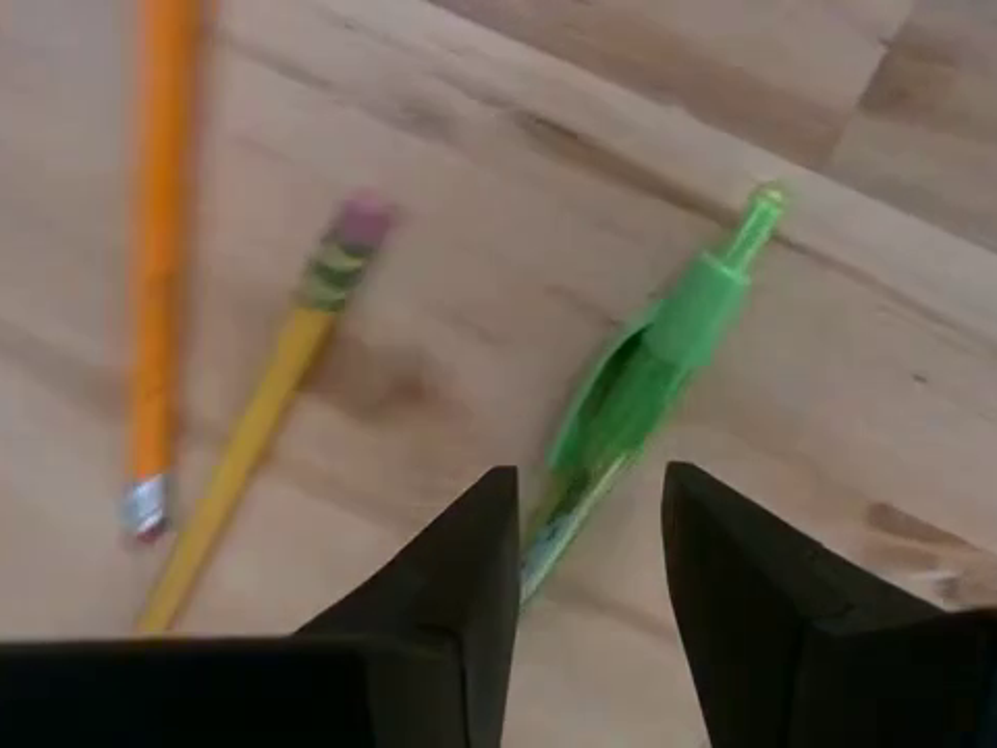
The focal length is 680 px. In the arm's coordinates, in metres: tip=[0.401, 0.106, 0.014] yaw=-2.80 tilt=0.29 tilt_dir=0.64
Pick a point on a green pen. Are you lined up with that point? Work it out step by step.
Green pen: pixel (647, 375)
Going straight down, the gripper lands at: (602, 449)
Error right in the picture ≈ 0.007 m
Error up in the picture ≈ 0.016 m
Picture right, in the arm's axes = (cos(yaw), sin(yaw)) = (cos(-2.80), sin(-2.80)) = (-0.942, -0.335)
Picture up, in the arm's axes = (-sin(yaw), cos(yaw)) = (0.335, -0.942)
Move = error right × picture right + error up × picture up = 0.007 × (-0.942, -0.335) + 0.016 × (0.335, -0.942) = (-0.001, -0.017) m
New position = tip + move = (0.401, 0.106) + (-0.001, -0.017) = (0.400, 0.089) m
Distance to move = √((-0.001)² + (-0.017)²) = 0.017 m
Lined up (within 0.02 m)? 0.017 < 0.02, so yes
